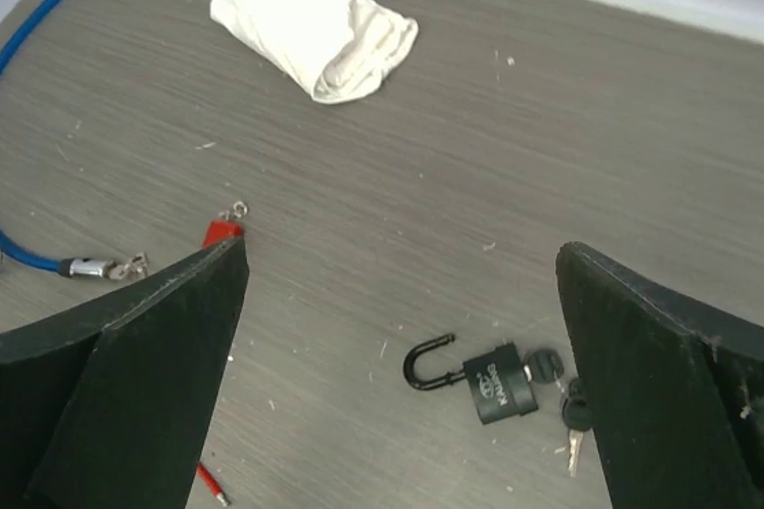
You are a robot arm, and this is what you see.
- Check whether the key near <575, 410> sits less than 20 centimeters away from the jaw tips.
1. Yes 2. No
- 2. No
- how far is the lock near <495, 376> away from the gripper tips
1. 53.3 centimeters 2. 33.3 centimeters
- 2. 33.3 centimeters
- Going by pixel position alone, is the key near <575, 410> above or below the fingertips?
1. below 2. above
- 1. below
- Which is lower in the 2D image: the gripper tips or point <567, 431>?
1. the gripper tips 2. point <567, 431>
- 2. point <567, 431>
